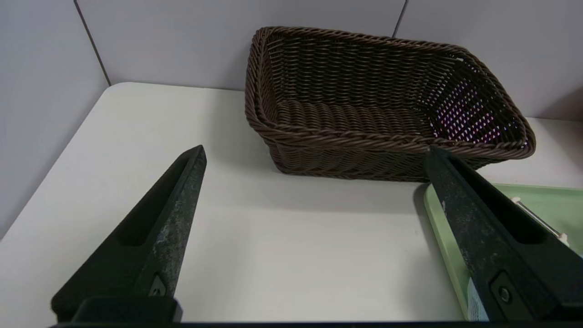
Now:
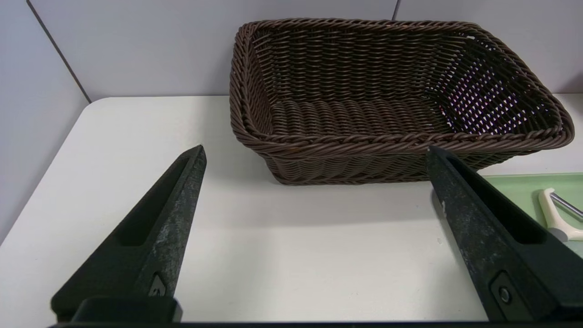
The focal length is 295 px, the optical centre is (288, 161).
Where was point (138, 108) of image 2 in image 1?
[155, 94]
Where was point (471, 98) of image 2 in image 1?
[456, 113]
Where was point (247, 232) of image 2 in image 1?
[248, 210]
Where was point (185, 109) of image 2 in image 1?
[200, 100]
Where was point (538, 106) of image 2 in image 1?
[510, 123]
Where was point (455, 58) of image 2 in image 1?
[445, 76]
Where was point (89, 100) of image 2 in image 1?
[109, 83]
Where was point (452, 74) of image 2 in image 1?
[441, 91]
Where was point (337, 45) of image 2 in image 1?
[341, 55]
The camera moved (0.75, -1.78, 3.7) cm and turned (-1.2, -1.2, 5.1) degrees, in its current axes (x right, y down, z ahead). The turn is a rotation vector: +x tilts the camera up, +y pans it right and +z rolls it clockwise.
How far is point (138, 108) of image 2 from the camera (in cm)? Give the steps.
In image 1: (155, 94)
Lens distortion: small
Without the rotation = (155, 94) rotated by (1.2, 1.2, -5.1) degrees = (156, 100)
Shift in x = 156 - 138 = 18 px
Pixels from centre = 156 - 288 = -132 px
Depth = (focal length * move right - pixels from centre * move ahead) / shift = (295 * 0.75 - (-132) * 3.7) / 18 = (221.25 - (-488.4)) / 18 = 709.65 / 18 = 39.4 cm
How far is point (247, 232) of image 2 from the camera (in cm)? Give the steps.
In image 1: (248, 210)
Lens distortion: small
Without the rotation = (248, 210) rotated by (1.2, 1.2, -5.1) degrees = (259, 207)
Shift in y = 207 - 232 = -25 px
Pixels from centre = 207 - 161 = 46 px
Depth = (focal length * move down - pixels from centre * move ahead) / shift = (295 * (-1.78) - 46 * 3.7) / (-25) = (-525.1 - 170.2) / (-25) = -695.3 / (-25) = 27.8 cm
